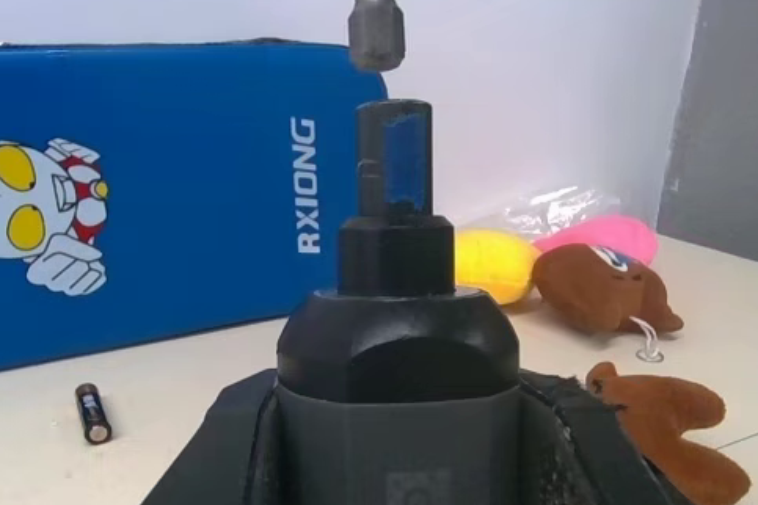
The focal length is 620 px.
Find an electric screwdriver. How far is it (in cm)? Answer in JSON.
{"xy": [396, 468], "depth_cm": 7.8}
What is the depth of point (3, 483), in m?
0.292
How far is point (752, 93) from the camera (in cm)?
69.9
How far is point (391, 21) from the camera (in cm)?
8.9
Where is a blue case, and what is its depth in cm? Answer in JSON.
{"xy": [72, 203], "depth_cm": 38.5}
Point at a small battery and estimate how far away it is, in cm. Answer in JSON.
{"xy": [91, 414], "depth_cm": 33.1}
